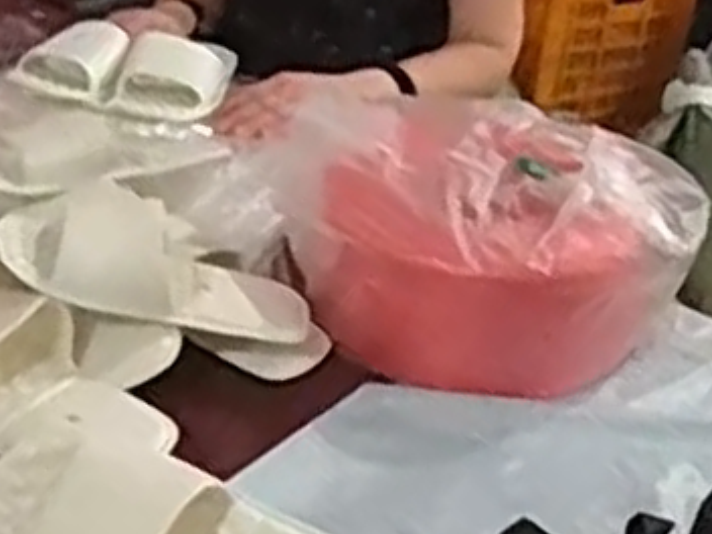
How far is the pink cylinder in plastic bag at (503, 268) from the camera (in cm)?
109.1
